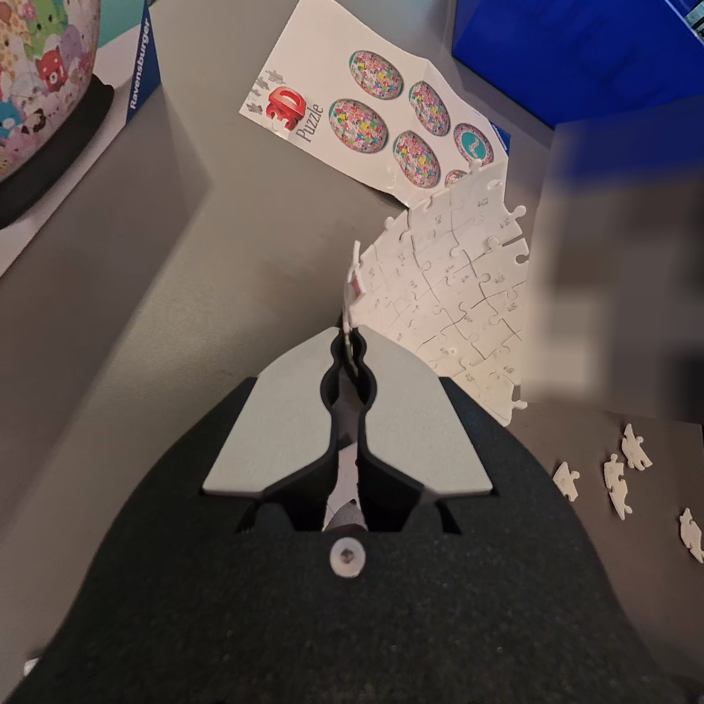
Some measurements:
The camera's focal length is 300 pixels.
distance from camera to point (323, 260) (centimetres)? Digits only.
Answer:
18.0
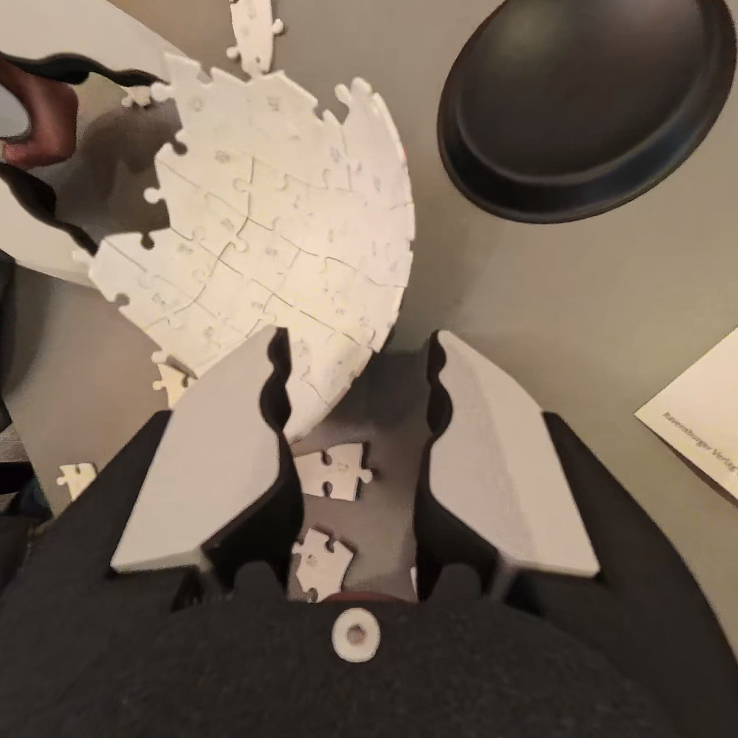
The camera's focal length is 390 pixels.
distance from camera to point (230, 178) (centimetres)? Digits only.
Answer:
16.2
